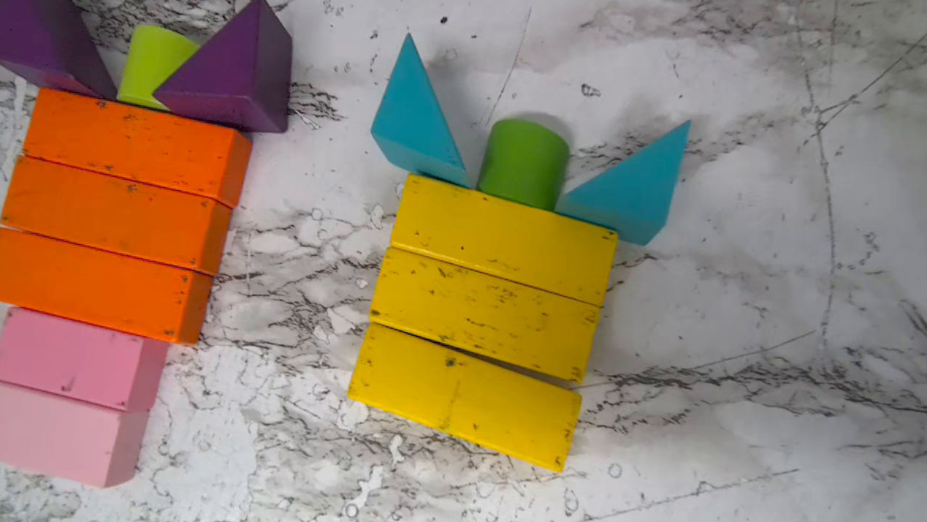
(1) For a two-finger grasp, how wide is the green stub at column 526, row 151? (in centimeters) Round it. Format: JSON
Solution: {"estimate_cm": 3}
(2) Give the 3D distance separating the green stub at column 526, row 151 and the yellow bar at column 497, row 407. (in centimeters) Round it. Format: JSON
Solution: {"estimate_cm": 10}
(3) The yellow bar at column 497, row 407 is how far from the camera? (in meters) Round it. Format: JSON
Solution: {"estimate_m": 0.20}
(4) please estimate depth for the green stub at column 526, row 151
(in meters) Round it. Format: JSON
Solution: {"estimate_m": 0.20}
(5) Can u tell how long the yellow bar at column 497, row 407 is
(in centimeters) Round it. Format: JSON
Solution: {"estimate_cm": 9}
